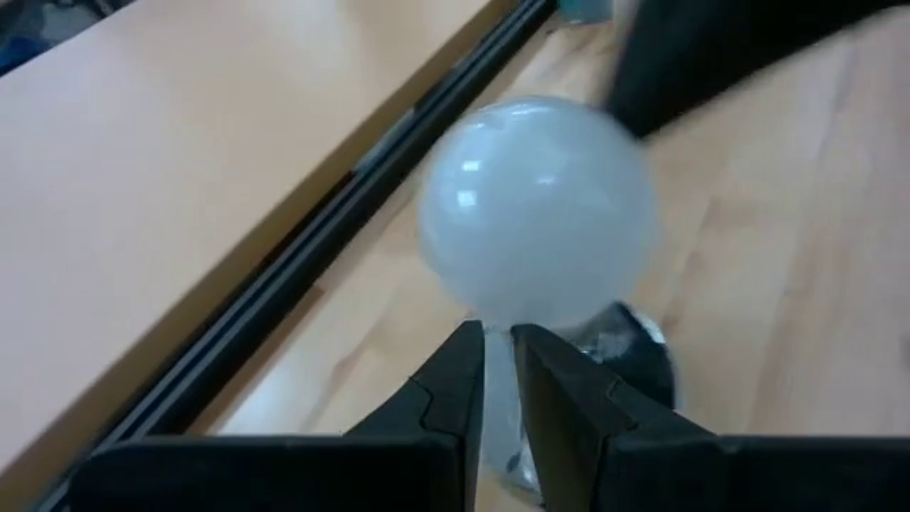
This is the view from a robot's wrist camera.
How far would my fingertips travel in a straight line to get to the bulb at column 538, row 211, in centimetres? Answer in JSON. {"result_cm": 3.2}
